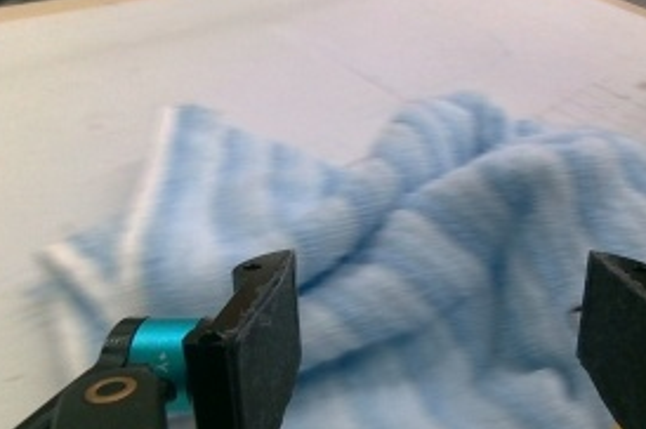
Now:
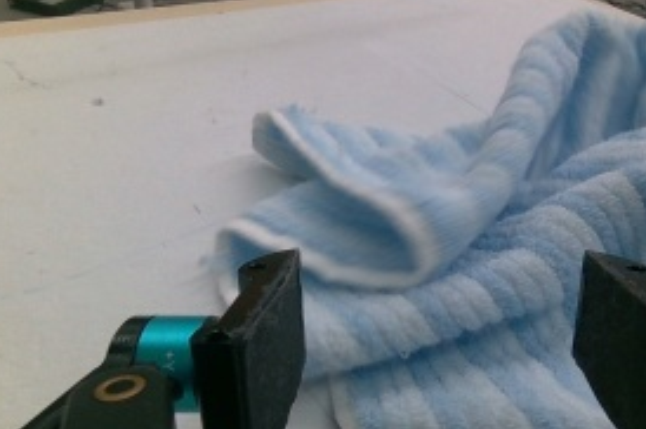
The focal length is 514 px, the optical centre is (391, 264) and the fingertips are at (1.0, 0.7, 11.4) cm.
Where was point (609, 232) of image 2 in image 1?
[467, 235]
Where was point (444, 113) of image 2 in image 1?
[351, 99]
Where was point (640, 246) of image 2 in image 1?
[505, 247]
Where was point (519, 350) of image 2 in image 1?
[398, 372]
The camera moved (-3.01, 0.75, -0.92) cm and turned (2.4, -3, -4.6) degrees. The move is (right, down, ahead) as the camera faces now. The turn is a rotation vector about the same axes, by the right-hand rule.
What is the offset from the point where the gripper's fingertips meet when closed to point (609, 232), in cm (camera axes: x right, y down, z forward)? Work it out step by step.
In image 1: (467, 235)
Lens distortion: small
Corrected for the turn = (467, 235) rotated by (-2.4, 3, 4.6) degrees = (496, 264)
Disparity in x = 496 - 609 = -113 px
Pixels from centre = 496 - 391 = 105 px
Depth = (focal length * move right - pixels from centre * move ahead) / disparity = (514 * (-3.01) - 105 * (-0.92)) / (-113) = (-1547.14 - (-96.6)) / (-113) = -1450.54 / (-113) = 12.8 cm
Right of the camera = (x - centre x) * depth / focal length = (609 - 391) * 12.8 / 514 = 5.4 cm
Down from the camera = (y - centre y) * depth / focal length = (232 - 264) * 12.8 / 514 = -0.8 cm
Offset = (right, down, depth) - fingertips = (5.4, -0.8, 12.8) - (1.0, 0.7, 11.4) = (4.4, -1.5, 1.4) cm
Would the fingertips close on that exact spot? no
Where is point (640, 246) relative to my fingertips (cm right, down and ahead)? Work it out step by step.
In image 1: (505, 247)
Lens distortion: small
Corrected for the turn = (505, 247) rotated by (-2.4, 3, 4.6) degrees = (534, 279)
Disparity in x = 534 - 640 = -106 px
Pixels from centre = 534 - 391 = 143 px
Depth = (focal length * move right - pixels from centre * move ahead) / disparity = (514 * (-3.01) - 143 * (-0.92)) / (-106) = (-1547.14 - (-131.56)) / (-106) = -1415.58 / (-106) = 13.4 cm
Right of the camera = (x - centre x) * depth / focal length = (640 - 391) * 13.4 / 514 = 6.5 cm
Down from the camera = (y - centre y) * depth / focal length = (246 - 264) * 13.4 / 514 = -0.5 cm
Offset = (right, down, depth) - fingertips = (6.5, -0.5, 13.4) - (1.0, 0.7, 11.4) = (5.5, -1.2, 2.0) cm
Would the fingertips close on that exact spot? no
